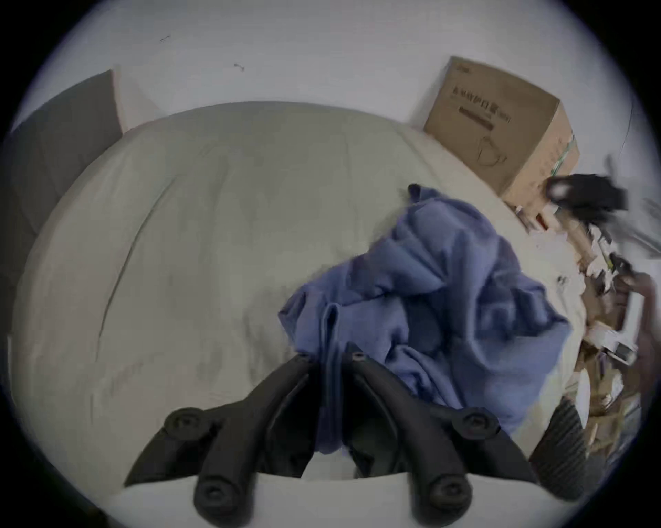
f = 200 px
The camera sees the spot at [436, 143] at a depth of 73 cm.
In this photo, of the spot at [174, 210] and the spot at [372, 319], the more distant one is the spot at [174, 210].
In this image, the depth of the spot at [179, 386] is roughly 9 cm.
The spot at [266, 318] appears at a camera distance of 14 cm.
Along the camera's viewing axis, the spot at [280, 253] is 18 cm out.
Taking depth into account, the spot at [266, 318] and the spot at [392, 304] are 10 cm apart.
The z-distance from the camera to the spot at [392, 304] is 15 cm.
